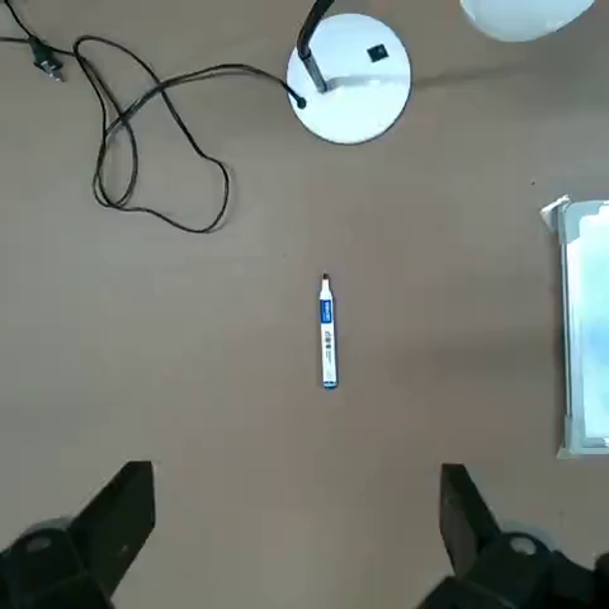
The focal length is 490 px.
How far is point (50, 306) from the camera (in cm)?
60.9
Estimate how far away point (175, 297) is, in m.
0.60
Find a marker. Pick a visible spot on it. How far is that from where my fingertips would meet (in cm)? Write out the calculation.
Where the fingertips would meet: pixel (299, 471), depth ≈ 15.6 cm
Marker: pixel (325, 301), depth ≈ 58.3 cm
Forward = object depth - fingertip depth = 58.3 - 15.6 = 42.7 cm
Right of the fingertips ≈ 0.8 cm
Down from the fingertips ≈ -6.3 cm
Distance = sqrt(forward^2 + right^2 + down^2) = sqrt(42.7^2 + 0.8^2 + (-6.3)^2) = 43.2 cm
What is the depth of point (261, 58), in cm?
56.5
